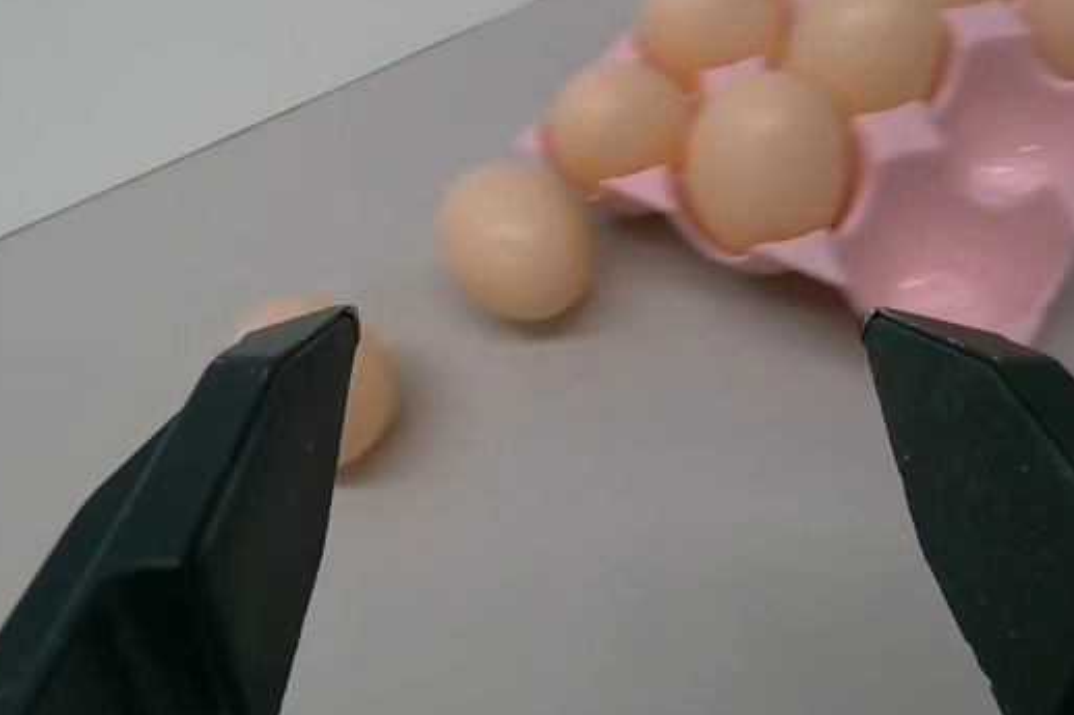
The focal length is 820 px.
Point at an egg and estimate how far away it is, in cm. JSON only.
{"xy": [513, 229], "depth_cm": 20.0}
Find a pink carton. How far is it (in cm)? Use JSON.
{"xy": [985, 185], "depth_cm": 18.8}
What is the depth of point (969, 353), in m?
0.082
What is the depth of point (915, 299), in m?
0.187
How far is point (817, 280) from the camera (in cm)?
20.7
